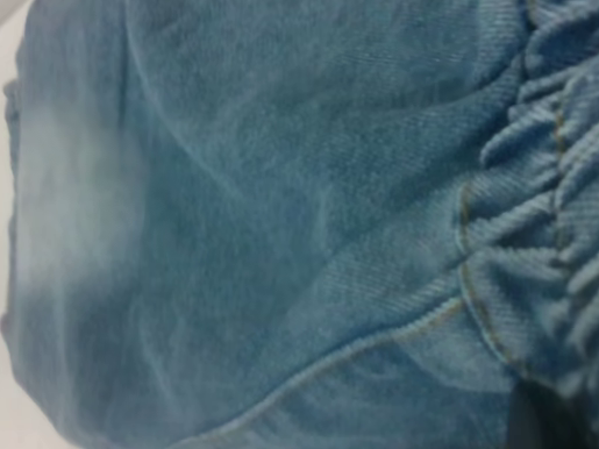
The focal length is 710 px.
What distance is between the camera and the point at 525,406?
113 mm

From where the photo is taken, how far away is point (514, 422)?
0.112 meters

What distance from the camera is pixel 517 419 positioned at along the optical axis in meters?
0.111

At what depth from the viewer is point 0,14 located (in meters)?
0.665
